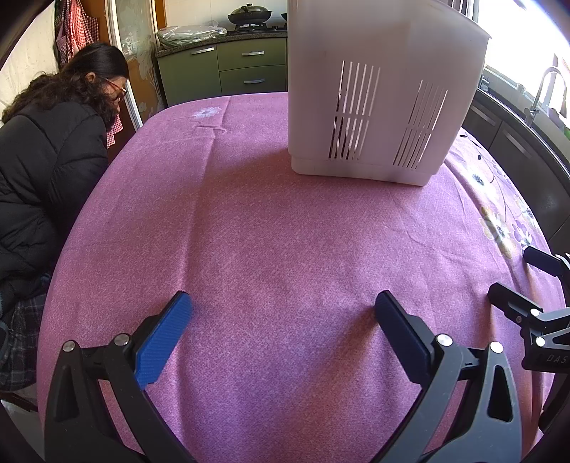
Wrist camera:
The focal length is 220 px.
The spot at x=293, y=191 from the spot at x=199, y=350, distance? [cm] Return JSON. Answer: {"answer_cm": 12.4}
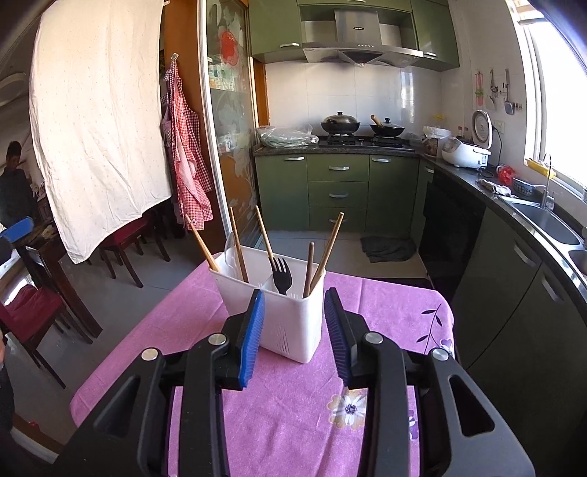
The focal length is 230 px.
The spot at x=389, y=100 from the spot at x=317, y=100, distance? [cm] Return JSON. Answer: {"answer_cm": 68.1}
